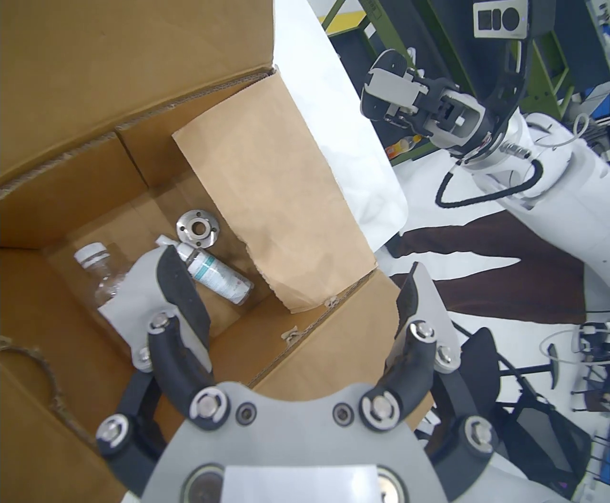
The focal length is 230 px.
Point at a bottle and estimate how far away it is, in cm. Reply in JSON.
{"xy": [204, 266], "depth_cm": 29.7}
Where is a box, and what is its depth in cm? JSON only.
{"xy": [100, 83], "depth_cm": 14.0}
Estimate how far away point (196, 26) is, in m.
0.154
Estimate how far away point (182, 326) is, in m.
0.081
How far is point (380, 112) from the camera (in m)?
0.236
